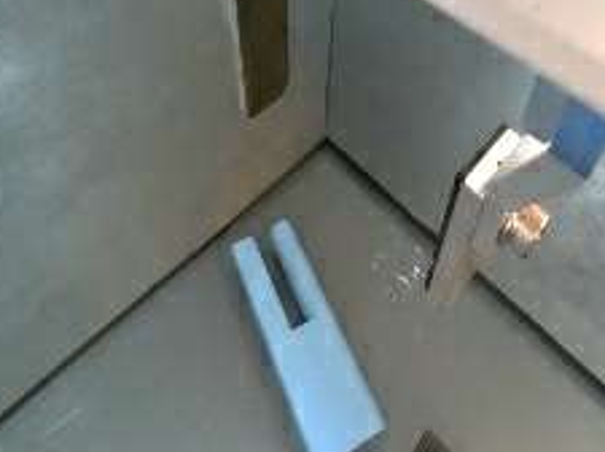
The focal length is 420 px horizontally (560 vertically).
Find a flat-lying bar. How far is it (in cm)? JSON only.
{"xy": [307, 345], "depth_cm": 29.5}
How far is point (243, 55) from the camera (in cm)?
15.5
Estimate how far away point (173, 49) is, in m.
0.332
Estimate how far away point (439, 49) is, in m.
0.358
